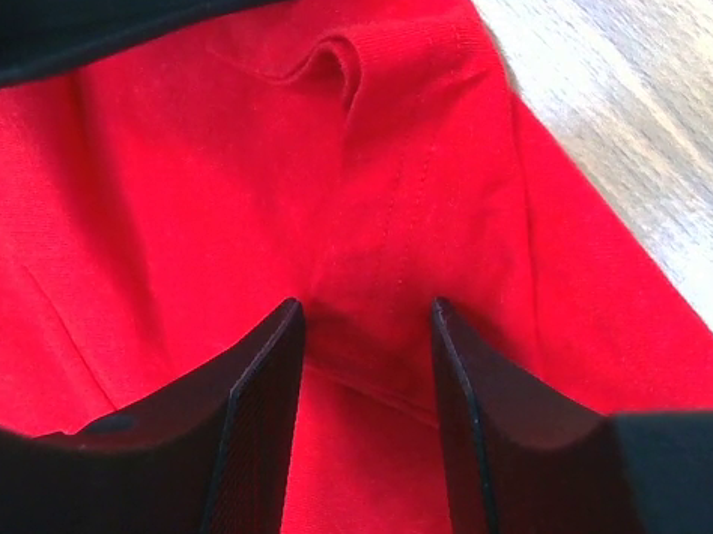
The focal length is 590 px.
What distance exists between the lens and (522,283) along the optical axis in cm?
13.7

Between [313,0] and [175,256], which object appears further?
[175,256]

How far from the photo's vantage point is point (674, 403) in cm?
13.5

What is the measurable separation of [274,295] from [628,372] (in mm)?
90

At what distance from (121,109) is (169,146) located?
0.017 metres

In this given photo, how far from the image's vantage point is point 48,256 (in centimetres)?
16.9

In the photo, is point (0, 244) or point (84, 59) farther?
point (0, 244)

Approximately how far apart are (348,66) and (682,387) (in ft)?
0.346

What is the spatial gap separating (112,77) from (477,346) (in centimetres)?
12.2

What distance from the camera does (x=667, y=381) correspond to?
0.134m

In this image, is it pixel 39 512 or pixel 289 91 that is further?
pixel 289 91

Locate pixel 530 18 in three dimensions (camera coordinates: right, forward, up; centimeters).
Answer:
(4.1, 13.3, 5.8)

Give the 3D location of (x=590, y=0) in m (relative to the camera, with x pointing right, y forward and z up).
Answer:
(0.053, 0.128, 0.061)

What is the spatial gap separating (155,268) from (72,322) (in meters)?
0.029

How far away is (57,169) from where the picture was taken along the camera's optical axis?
16.4cm

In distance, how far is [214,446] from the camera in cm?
7.7

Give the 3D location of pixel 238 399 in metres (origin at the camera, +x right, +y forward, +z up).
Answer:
(-0.017, 0.088, -0.019)

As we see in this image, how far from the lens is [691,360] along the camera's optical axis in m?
0.133

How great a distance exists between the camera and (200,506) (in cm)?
7.2

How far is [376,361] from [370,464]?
28 millimetres

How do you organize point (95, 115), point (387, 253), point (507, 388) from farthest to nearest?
point (95, 115)
point (387, 253)
point (507, 388)

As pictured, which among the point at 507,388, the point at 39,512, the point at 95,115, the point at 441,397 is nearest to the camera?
the point at 39,512

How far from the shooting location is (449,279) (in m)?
0.140
